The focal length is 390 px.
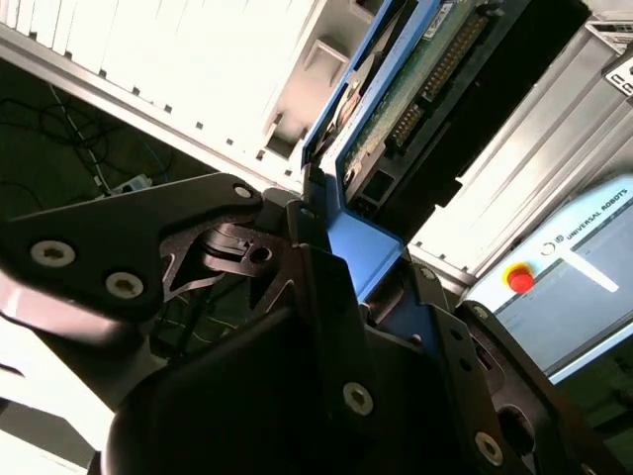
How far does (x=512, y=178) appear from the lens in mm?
480

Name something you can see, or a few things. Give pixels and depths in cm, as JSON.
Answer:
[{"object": "disk", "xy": [425, 83], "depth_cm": 11.9}]

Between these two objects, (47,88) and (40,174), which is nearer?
(47,88)

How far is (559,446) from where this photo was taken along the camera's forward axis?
0.285 ft

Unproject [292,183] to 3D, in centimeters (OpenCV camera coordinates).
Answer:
(-2.9, -6.5, 49.4)

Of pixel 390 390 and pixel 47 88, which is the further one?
pixel 47 88

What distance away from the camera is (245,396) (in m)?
0.06

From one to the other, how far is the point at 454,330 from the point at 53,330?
0.284 feet

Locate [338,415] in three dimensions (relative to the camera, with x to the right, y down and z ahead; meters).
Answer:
(0.004, 0.028, 0.062)

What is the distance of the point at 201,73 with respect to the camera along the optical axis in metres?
0.44

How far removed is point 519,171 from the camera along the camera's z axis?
47.5 centimetres

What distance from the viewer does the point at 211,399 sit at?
0.06 meters

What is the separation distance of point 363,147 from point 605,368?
83.68 inches

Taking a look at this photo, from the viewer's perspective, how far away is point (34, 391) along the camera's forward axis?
73 mm

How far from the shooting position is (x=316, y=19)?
405mm

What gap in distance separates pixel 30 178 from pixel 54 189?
0.293 ft

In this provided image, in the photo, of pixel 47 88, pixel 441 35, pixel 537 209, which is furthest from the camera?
pixel 47 88

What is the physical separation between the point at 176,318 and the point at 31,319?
1769mm
